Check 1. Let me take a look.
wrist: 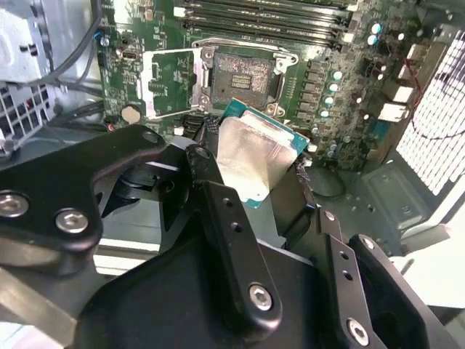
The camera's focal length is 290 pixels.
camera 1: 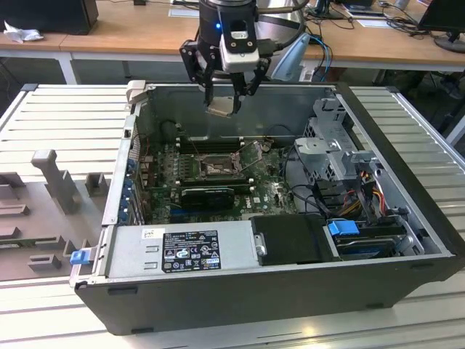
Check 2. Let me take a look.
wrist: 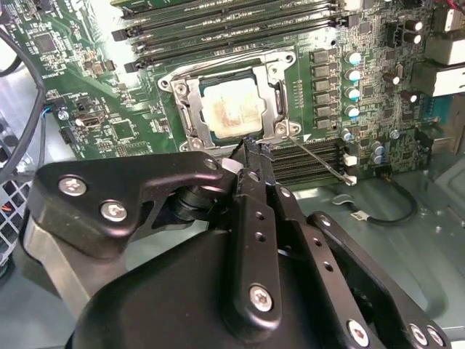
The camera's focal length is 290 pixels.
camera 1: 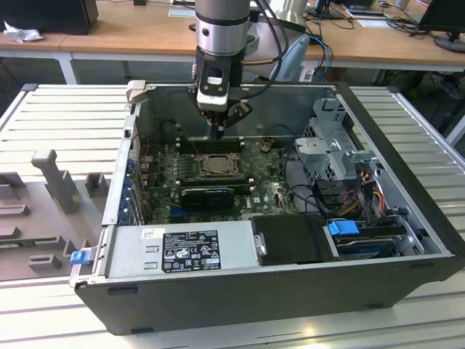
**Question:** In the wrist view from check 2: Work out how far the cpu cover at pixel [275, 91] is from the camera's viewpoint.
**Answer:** 21.4 cm.

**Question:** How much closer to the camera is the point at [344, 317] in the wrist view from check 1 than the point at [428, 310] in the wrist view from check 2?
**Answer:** 9.4 cm.

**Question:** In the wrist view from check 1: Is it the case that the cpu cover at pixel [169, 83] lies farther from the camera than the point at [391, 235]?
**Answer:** Yes.

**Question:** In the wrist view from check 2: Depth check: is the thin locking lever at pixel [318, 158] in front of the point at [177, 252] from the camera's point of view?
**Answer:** No.

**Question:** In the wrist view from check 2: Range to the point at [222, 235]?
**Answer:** 8.5 cm.

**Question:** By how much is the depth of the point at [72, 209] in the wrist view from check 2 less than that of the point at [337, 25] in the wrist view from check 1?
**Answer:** 19.2 cm.

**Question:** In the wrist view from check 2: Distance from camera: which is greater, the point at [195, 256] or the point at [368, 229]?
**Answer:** The point at [368, 229].

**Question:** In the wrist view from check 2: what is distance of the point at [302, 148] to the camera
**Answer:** 24.4 cm.

